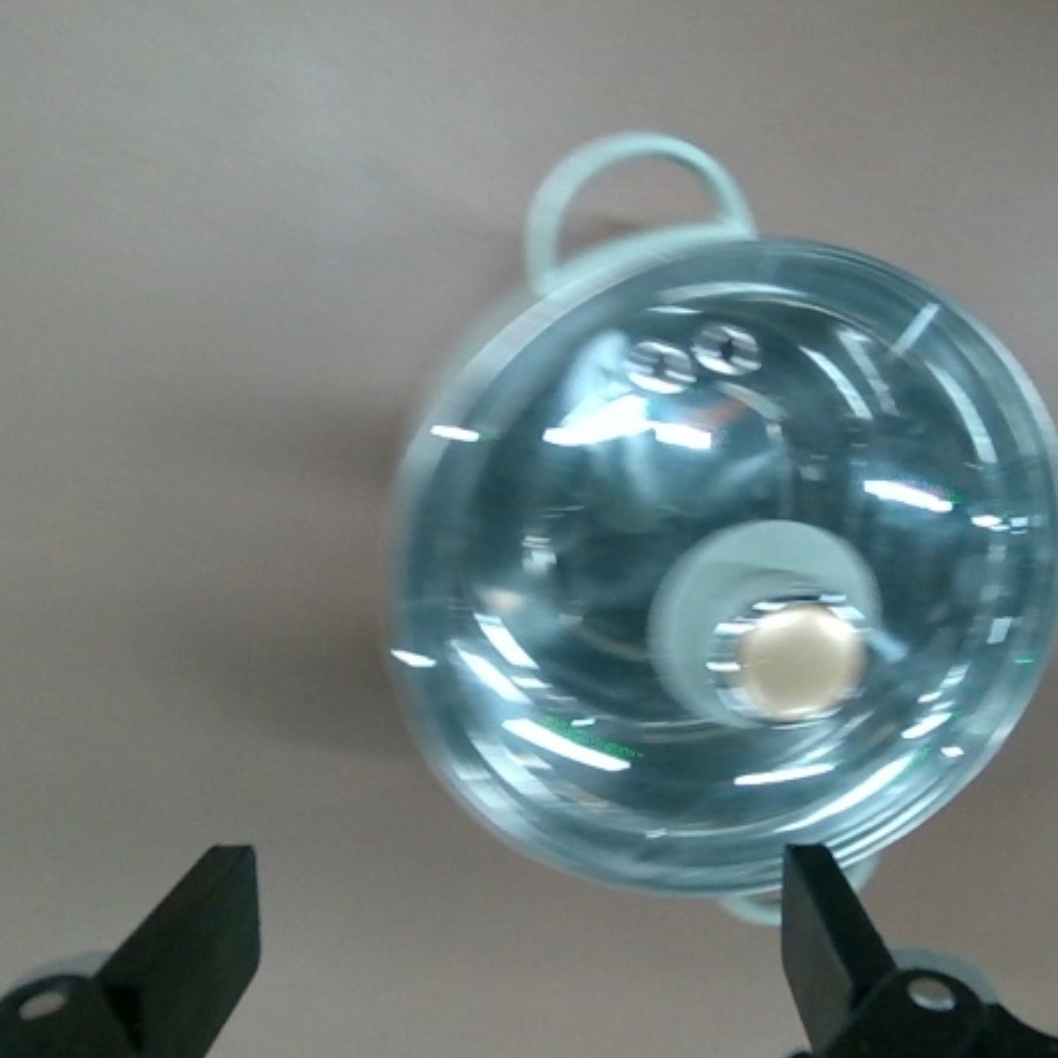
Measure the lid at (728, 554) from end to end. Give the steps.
Physical size ≈ 23.6 cm
Opposite edges: (567, 867), (878, 264)
Apparent size = √((878 - 567)² + (867 - 264)²) = 678 px
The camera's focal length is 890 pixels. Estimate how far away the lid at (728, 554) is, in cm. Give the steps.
Depth = focal length · physical size / apparent size = 890 · 23.6 / 678 = 31.0 cm
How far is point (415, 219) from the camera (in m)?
0.393
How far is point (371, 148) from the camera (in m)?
0.384
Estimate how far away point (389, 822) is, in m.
0.459
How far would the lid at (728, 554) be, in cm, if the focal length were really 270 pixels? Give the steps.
Depth = focal length · physical size / apparent size = 270 · 23.6 / 678 = 9.4 cm
